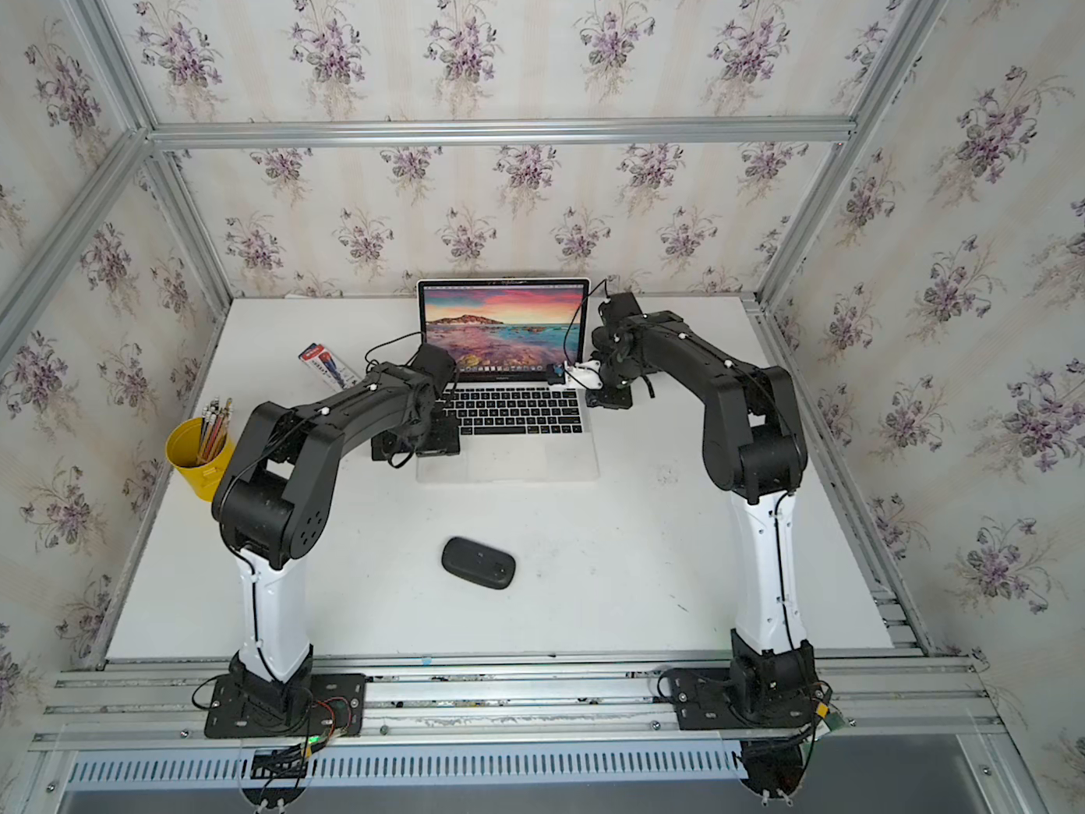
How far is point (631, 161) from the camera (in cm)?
105.6
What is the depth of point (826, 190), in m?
1.051
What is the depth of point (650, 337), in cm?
78.0
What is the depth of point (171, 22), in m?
0.846
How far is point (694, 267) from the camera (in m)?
1.226
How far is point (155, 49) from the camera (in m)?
0.875
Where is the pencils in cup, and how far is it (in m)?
(215, 424), 0.840 m
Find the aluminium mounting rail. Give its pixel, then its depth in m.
(81, 709), 0.753 m
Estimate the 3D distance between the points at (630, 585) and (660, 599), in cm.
4.7
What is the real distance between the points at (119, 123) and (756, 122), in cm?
104.3
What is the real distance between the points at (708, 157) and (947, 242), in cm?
39.0
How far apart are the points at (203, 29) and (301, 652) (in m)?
0.881
